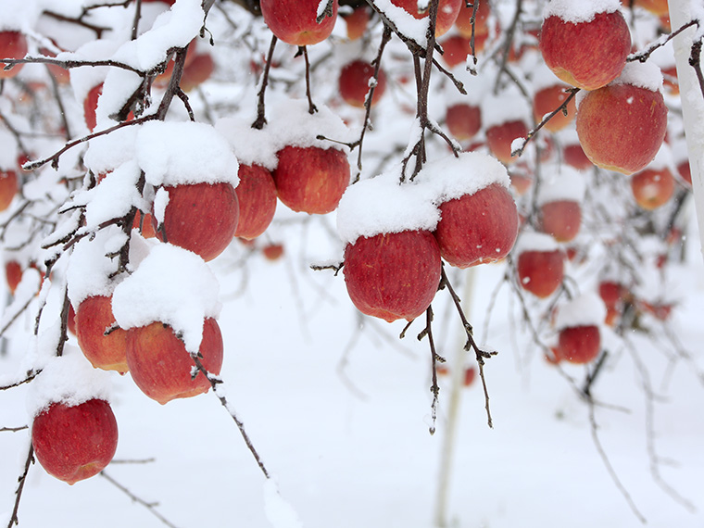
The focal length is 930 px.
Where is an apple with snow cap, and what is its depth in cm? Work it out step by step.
Location: (389, 246)
Opposite edges: (380, 176), (398, 317)
Span in pixels = sqrt((398 - 380)**2 + (317 - 176)**2) = 142 px
True span ~ 12.4 cm
Depth = focal length * true span / span in pixels = 930 * 12.4 / 142 = 81.2 cm
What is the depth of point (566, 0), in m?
0.877
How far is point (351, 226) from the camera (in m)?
0.827
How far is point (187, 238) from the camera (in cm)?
77.9
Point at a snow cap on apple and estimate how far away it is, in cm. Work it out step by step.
Location: (169, 294)
Opposite edges: (113, 293), (217, 295)
Span in pixels = sqrt((217 - 113)**2 + (295 - 293)**2) = 104 px
True span ~ 8.2 cm
Depth = focal length * true span / span in pixels = 930 * 8.2 / 104 = 73.3 cm
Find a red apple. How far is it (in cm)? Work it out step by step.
Location: (393, 273)
Opposite edges: (346, 285), (440, 261)
Span in pixels = sqrt((440 - 346)**2 + (285 - 261)**2) = 97 px
True span ~ 8.4 cm
Depth = focal length * true span / span in pixels = 930 * 8.4 / 97 = 80.5 cm
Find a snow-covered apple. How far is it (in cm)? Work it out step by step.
Location: (624, 120)
Opposite edges: (603, 168), (649, 64)
Span in pixels = sqrt((649 - 603)**2 + (168 - 64)**2) = 114 px
True span ~ 10.9 cm
Depth = focal length * true span / span in pixels = 930 * 10.9 / 114 = 88.9 cm
